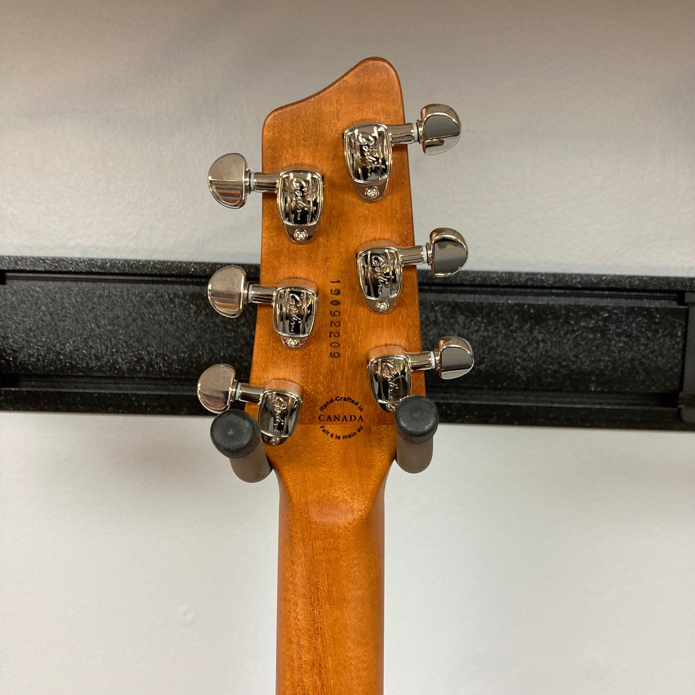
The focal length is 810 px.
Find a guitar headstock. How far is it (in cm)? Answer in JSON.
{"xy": [337, 288], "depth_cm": 33.8}
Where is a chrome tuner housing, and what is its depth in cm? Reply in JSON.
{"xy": [381, 142], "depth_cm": 31.6}
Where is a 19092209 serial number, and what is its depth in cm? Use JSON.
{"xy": [335, 322], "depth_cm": 33.9}
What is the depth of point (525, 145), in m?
0.411
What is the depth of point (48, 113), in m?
0.412
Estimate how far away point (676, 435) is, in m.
0.424
